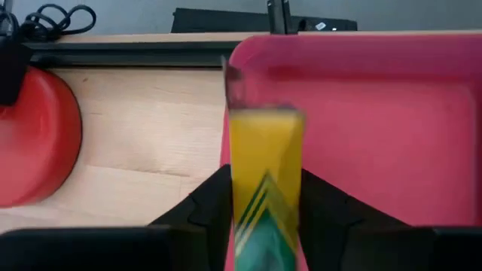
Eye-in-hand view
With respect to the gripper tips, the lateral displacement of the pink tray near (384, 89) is 10.7 cm to the right.
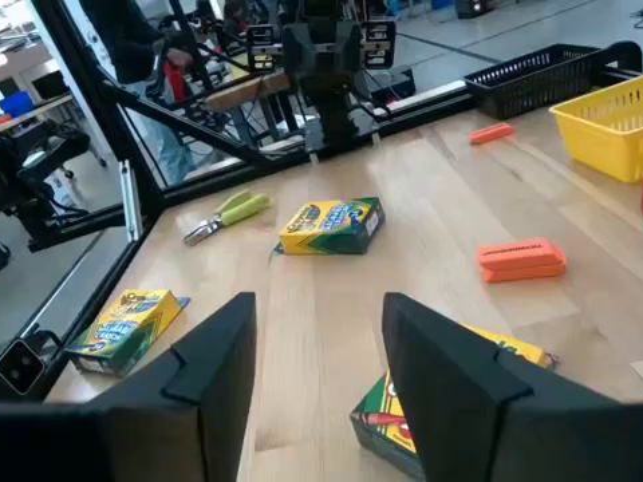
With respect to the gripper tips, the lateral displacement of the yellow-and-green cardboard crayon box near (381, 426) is 4.3 cm to the right.
